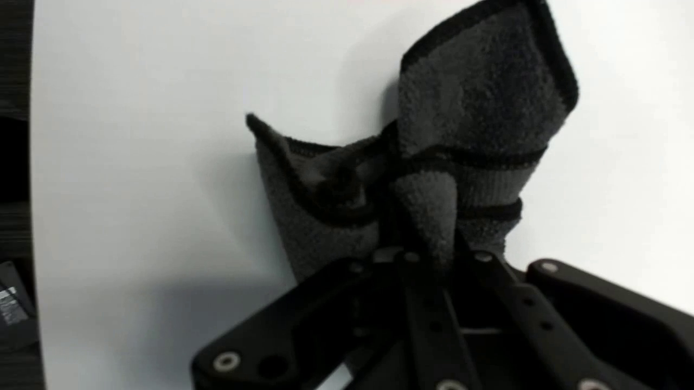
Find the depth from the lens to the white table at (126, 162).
18.1cm
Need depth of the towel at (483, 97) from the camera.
13.5cm
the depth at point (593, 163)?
18.3cm
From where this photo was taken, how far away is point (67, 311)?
18.3cm
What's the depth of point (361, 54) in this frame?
17.9cm
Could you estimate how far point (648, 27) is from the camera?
18.1cm
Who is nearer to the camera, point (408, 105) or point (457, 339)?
point (457, 339)
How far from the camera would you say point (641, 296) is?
10.7cm
